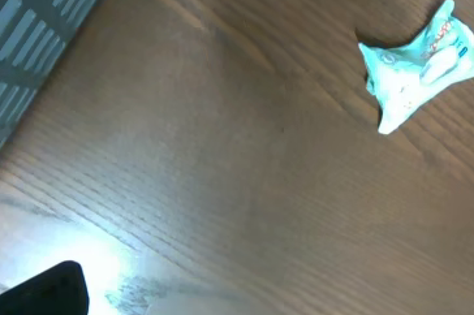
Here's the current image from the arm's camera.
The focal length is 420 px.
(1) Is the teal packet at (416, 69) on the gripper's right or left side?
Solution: Right.
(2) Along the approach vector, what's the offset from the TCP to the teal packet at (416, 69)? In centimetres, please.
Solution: Approx. 28 cm.
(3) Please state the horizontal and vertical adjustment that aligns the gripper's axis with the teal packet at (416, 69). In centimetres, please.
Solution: 11 cm to the right, 3 cm down.
